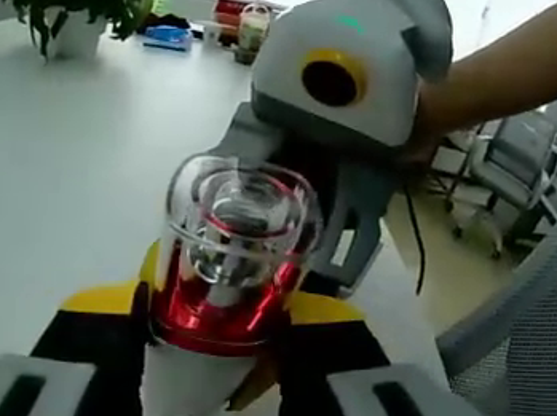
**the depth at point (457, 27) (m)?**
Estimated at 2.139 m.

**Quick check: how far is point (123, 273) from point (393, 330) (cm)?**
Somewhere around 23.4 cm.

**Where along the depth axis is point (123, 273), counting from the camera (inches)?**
It's roughly 9.6 in from the lens.

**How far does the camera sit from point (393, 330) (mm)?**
Somewhere near 278 mm.

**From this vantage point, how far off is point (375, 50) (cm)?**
Maybe 10.8 cm.

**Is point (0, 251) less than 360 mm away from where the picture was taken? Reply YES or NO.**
YES

